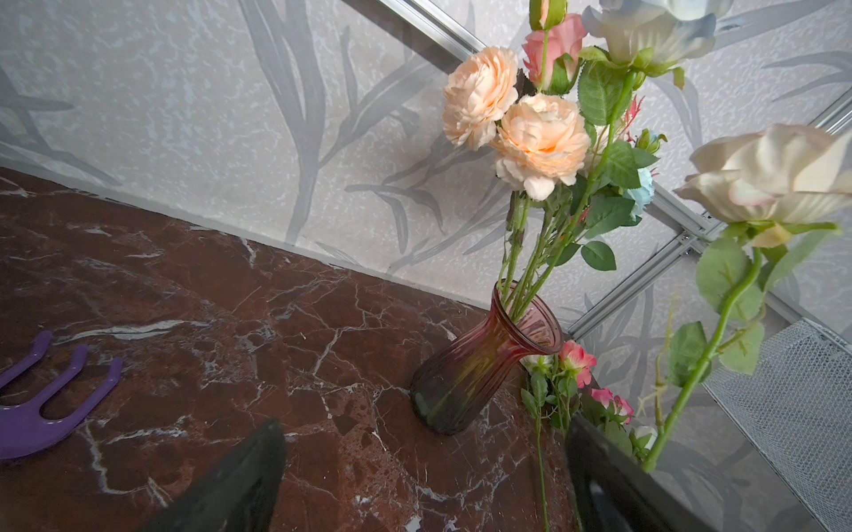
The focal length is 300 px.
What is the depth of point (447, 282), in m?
0.698
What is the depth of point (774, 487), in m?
0.521
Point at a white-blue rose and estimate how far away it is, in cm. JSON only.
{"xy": [672, 26], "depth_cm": 19.5}
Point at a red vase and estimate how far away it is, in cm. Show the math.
Pixel: (457, 381)
Edge pixels: (414, 411), (544, 303)
Span in the image = √((544 − 414)² + (411 − 303)²) = 169 px
Real span ≈ 22.8 cm
Depth = focal length × real span / span in the image = 300 × 22.8 / 169 = 40.5 cm
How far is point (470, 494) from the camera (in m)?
0.396
